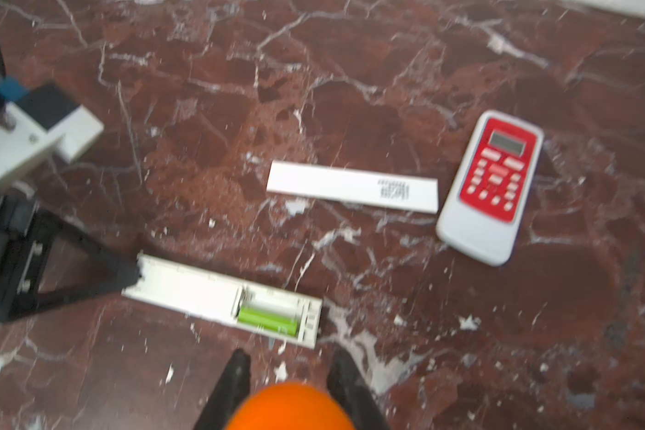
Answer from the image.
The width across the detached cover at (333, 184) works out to 30 mm.
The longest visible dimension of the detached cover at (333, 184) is 152 mm.
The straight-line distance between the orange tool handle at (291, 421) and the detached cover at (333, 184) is 230 mm.
